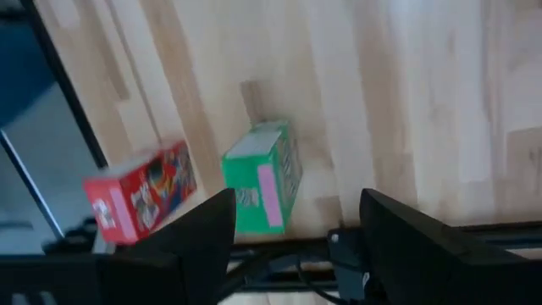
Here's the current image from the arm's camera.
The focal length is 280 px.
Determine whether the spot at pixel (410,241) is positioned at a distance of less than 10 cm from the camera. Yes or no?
yes
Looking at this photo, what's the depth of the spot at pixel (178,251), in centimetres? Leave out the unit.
6.2
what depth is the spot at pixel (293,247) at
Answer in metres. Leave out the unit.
0.366
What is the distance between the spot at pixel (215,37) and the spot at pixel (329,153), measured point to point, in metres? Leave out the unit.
0.184
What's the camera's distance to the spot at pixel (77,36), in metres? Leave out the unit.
0.340
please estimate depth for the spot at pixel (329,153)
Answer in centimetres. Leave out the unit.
32.3
